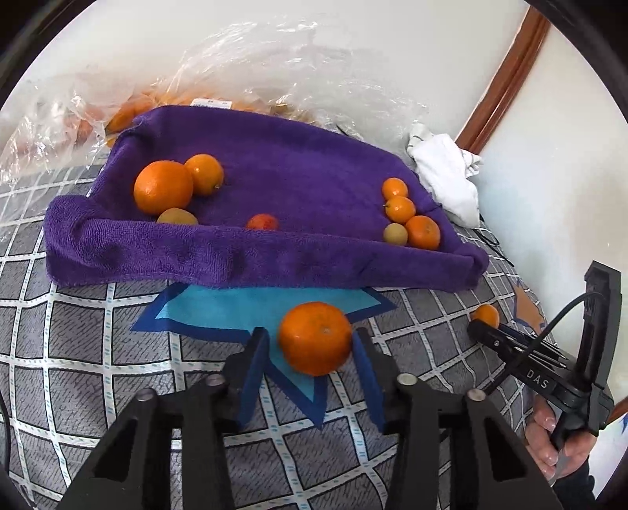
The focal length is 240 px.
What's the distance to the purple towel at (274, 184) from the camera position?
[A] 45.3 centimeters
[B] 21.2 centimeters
B
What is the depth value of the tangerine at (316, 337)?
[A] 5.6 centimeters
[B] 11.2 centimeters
B
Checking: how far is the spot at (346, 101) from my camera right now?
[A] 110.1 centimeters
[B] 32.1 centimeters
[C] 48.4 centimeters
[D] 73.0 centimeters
B
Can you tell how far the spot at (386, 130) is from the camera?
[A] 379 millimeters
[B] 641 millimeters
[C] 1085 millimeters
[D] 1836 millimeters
A
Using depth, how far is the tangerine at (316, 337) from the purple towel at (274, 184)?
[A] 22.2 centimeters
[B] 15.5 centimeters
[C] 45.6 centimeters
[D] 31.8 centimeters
B
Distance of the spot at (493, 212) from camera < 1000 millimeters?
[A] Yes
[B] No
A
